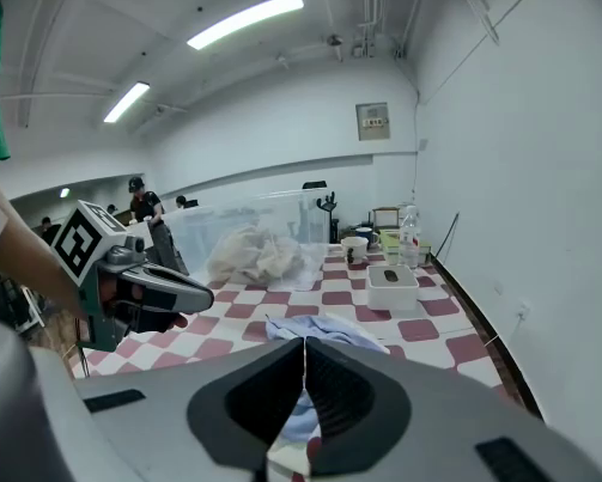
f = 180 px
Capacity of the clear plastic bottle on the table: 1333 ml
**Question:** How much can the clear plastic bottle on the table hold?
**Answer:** The clear plastic bottle can hold 1333 ml.

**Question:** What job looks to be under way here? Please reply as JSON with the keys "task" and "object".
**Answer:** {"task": "handling cloth on a table with hand-held grippers", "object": "light blue cloth"}

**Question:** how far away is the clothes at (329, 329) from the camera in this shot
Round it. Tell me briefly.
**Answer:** About 32 cm.

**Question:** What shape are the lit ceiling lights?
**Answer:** They are long, narrow strips.

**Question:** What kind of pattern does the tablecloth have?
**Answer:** Red and white checks

